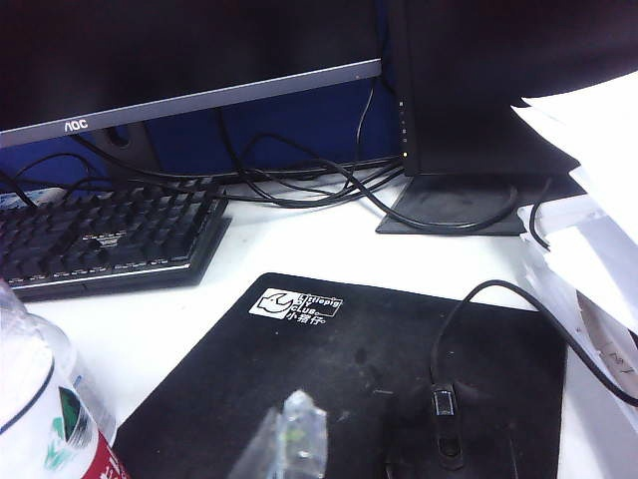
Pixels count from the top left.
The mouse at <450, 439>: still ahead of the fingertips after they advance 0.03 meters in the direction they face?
yes
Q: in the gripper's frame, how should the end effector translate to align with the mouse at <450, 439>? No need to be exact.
right: 0.06 meters and down: 0.10 meters
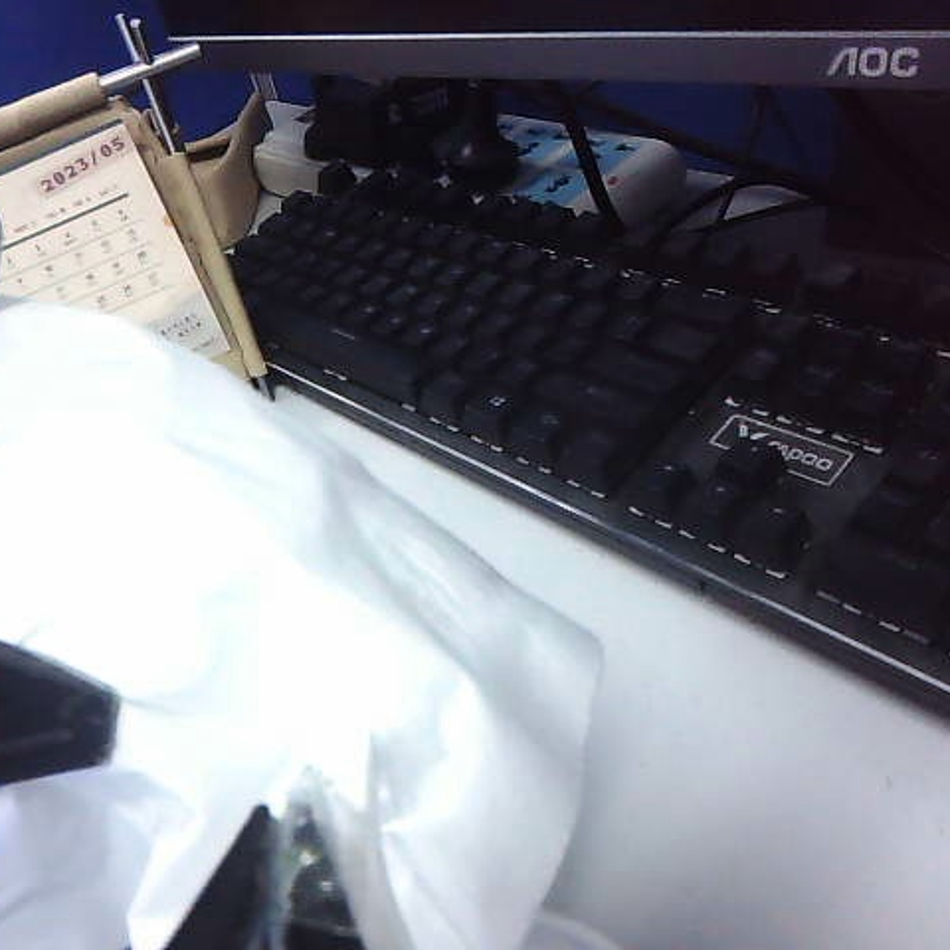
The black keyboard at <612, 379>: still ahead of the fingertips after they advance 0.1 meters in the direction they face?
yes
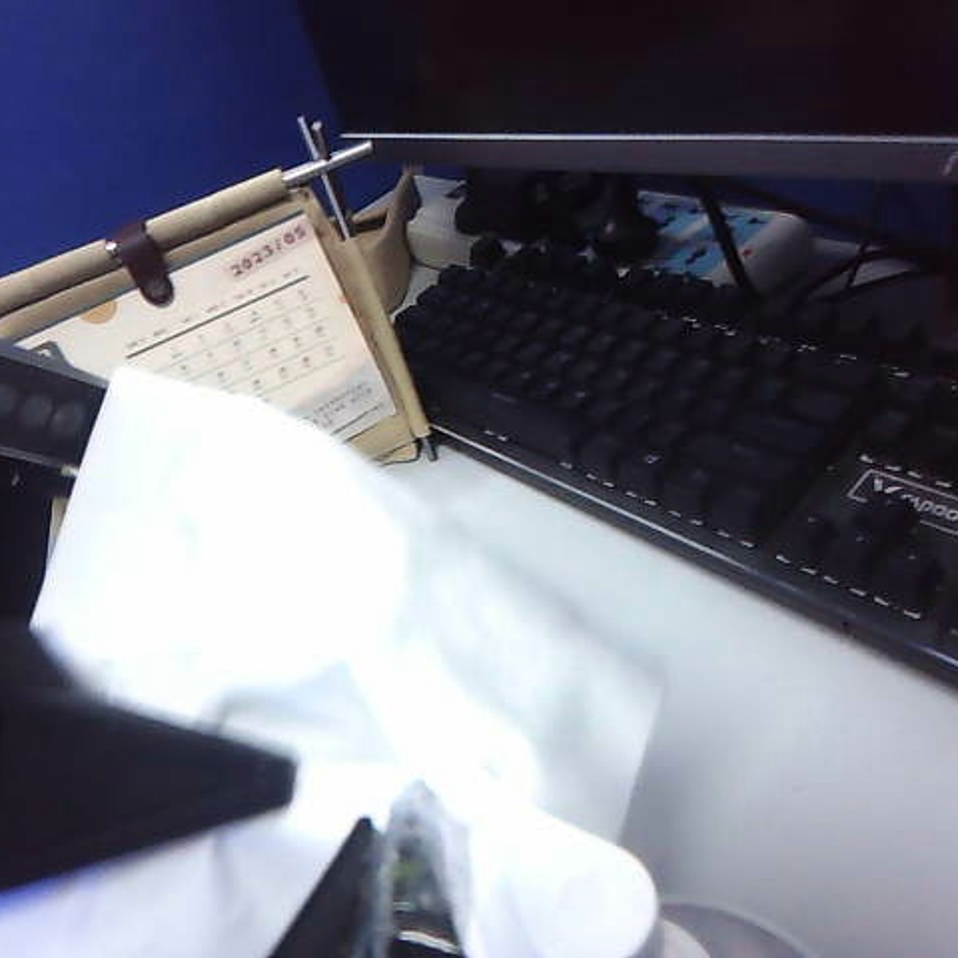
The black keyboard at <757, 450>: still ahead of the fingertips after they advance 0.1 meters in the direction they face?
yes
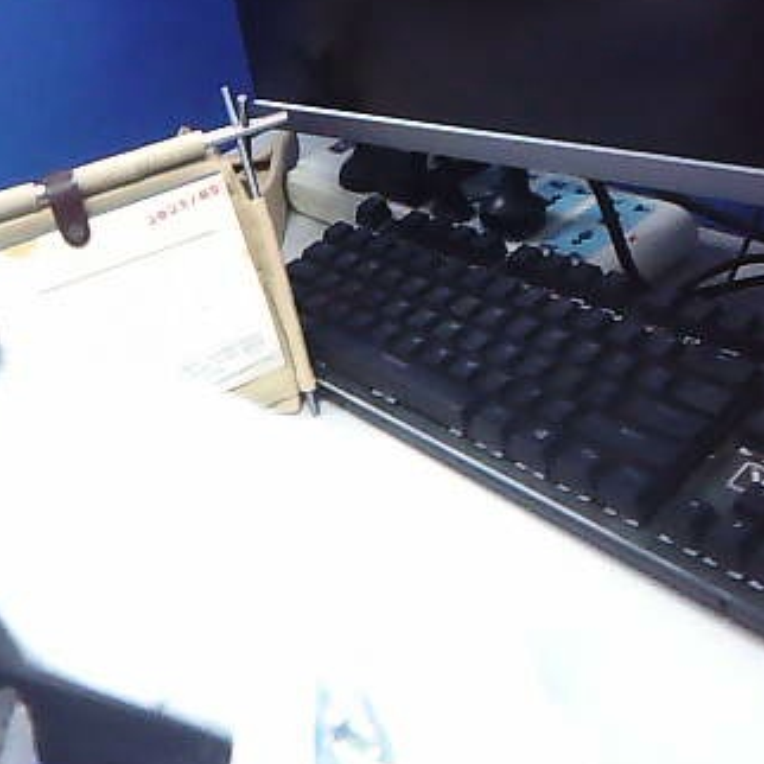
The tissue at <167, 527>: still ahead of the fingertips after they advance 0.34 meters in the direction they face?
no
